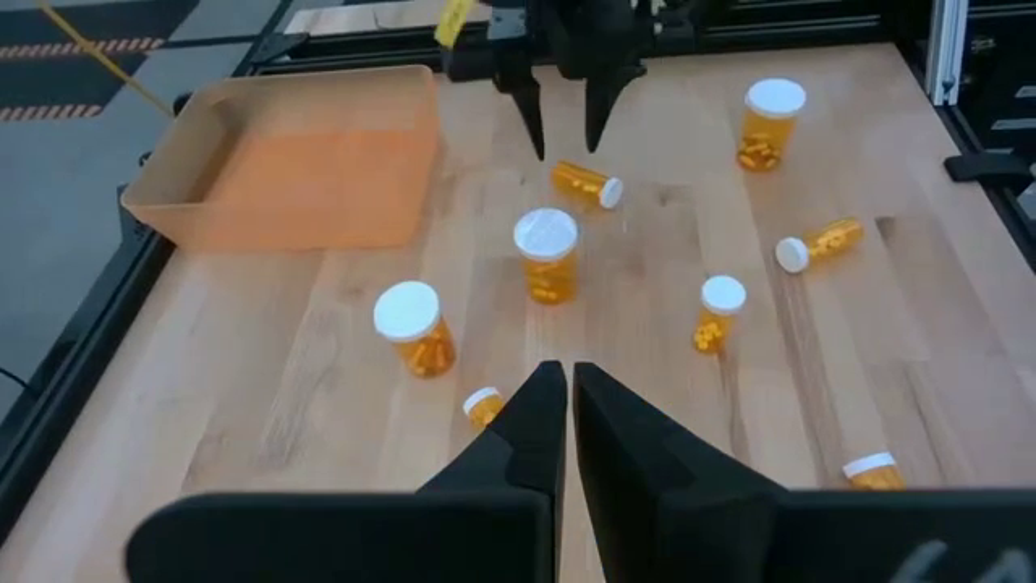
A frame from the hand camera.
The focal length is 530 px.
**Question:** what move in the camera's directions, left/right, up/down and forward/back, gets the orange tray located at (288, 164) to where the medicine bottle located at (408, 318) is? Use cm. Use signs: + is right and up and forward.
**Answer:** [+17.3, -15.4, -20.9]

**Question:** Does the medicine bottle located at (408, 318) have a width larger than 2.8 cm? Return a boolean.
**Answer:** true

